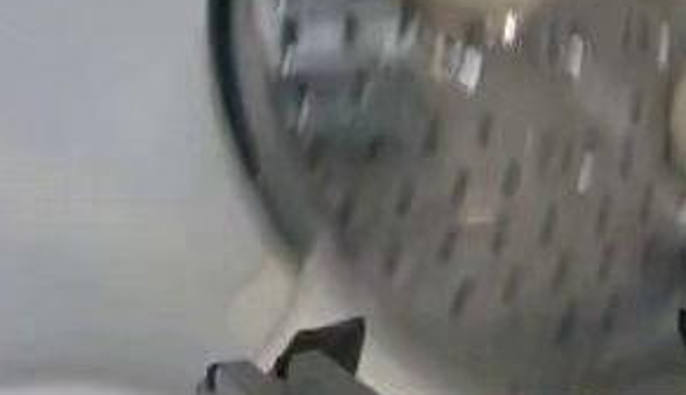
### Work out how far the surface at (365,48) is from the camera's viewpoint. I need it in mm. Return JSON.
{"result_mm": 312}

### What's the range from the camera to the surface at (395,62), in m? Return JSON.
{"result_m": 0.316}

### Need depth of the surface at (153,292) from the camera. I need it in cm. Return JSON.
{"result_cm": 44.3}

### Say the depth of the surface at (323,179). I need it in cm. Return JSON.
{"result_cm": 31.0}

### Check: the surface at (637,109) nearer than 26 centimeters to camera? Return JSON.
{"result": false}

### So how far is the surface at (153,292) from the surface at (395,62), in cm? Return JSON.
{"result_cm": 20.4}

